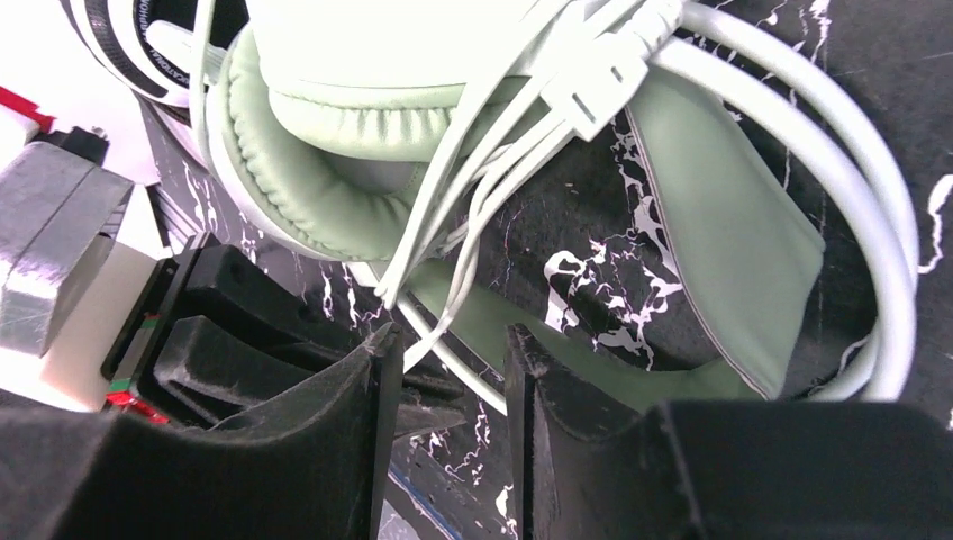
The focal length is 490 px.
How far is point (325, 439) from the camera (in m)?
0.072
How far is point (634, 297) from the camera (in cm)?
19.0
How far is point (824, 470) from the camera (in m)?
0.031
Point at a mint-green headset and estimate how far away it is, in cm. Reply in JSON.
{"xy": [379, 68], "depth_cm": 10.7}
